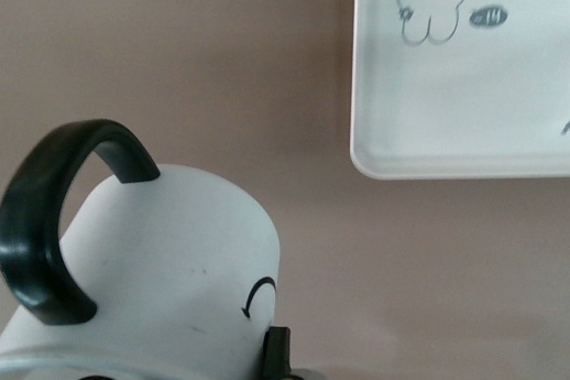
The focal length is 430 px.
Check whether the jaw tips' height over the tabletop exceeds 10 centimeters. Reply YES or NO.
YES
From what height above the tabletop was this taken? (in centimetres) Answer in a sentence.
It's 34.5 centimeters up.
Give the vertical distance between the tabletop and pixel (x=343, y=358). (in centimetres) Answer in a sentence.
It's 0.0 centimeters up.
